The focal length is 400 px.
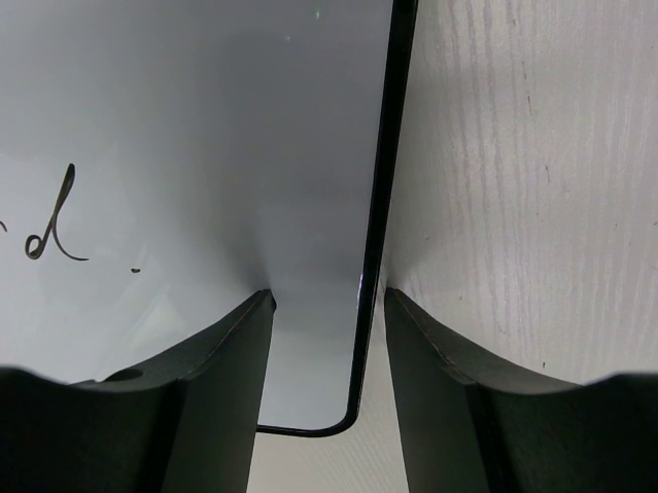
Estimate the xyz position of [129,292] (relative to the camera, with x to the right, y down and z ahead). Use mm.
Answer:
(-82, 19, 162)

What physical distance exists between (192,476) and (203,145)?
0.293ft

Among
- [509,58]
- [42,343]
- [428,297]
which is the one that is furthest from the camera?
[42,343]

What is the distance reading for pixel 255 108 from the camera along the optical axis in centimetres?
11.2

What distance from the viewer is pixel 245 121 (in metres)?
0.115

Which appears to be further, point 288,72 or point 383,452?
point 383,452

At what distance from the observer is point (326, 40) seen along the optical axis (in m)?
0.100

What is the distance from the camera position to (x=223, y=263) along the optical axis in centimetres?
14.9

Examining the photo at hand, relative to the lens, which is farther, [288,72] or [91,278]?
[91,278]

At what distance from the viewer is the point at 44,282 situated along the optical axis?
16.3 cm

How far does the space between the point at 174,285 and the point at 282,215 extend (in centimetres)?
6.0

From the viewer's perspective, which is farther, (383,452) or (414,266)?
(383,452)

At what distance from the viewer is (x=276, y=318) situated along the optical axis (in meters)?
0.160

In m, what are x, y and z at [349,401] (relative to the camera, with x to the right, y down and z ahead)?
(0.010, 0.074, 0.188)

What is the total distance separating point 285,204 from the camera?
12.7 centimetres

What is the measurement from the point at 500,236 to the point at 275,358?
0.348 ft

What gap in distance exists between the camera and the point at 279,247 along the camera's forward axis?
0.137 metres

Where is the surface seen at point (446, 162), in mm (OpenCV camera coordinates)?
(34, -24, 115)

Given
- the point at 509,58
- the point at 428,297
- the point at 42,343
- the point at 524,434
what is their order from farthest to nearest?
the point at 42,343, the point at 428,297, the point at 509,58, the point at 524,434

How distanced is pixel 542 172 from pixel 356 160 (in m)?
0.054

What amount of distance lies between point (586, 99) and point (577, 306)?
0.075 metres

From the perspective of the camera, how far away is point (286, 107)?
0.111 meters
